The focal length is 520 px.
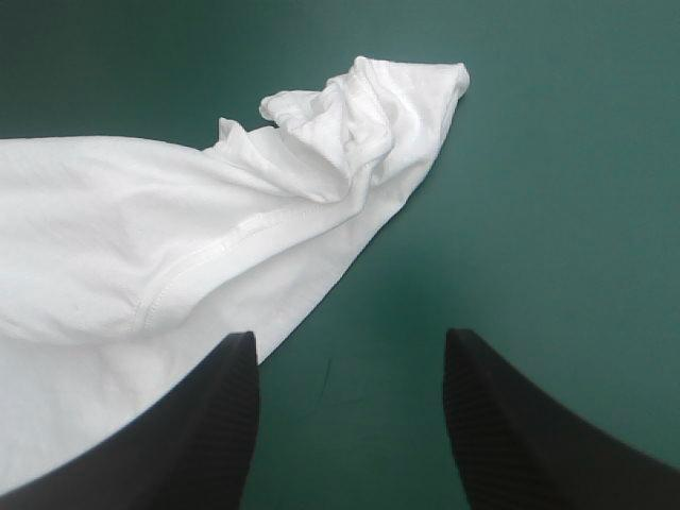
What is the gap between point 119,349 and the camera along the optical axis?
1.036 ft

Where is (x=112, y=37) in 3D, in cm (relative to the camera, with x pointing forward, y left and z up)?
(34.2, 14.6, 12.4)

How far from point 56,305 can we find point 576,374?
0.300 m

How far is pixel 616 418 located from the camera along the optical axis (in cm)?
28.9

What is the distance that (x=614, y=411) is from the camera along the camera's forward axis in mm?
289

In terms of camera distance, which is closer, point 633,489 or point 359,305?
point 633,489

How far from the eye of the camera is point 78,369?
1.058ft

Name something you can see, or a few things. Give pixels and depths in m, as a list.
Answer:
- sleeve [361,117]: 0.290 m

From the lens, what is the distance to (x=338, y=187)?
0.289 m

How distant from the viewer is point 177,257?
31.0 centimetres

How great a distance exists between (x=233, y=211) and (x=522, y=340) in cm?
18.0

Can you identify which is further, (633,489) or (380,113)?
(380,113)

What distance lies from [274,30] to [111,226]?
0.155 m

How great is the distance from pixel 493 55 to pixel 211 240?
0.198 m

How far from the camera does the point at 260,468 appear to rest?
12.26 inches

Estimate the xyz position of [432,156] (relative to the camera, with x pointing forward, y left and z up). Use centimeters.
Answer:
(30.1, -5.4, 4.2)

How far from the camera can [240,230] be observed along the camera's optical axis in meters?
0.306
